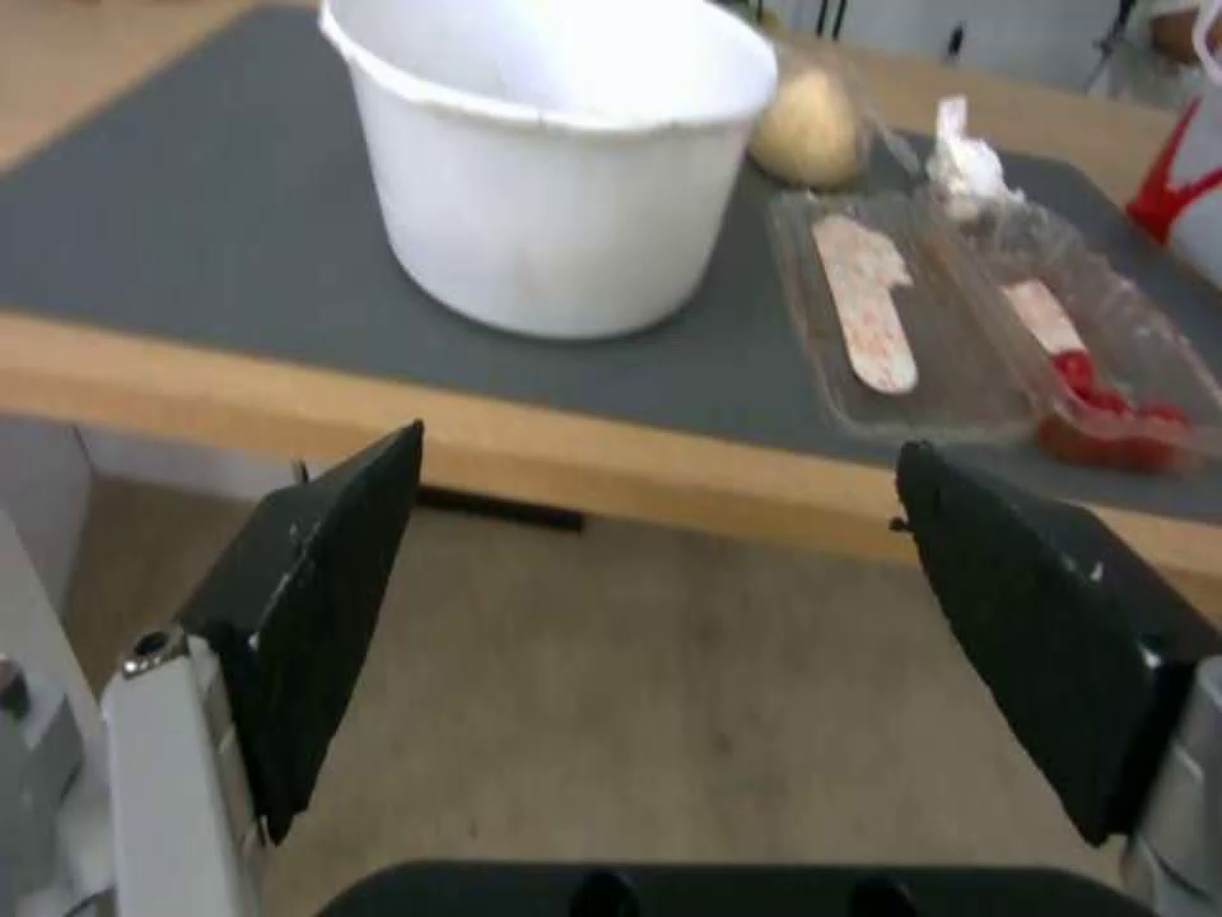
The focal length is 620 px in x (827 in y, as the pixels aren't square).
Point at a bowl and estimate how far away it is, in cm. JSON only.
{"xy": [549, 167], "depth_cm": 24.8}
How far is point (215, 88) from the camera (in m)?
0.432
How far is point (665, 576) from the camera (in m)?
1.252
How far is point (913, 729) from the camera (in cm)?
112.5
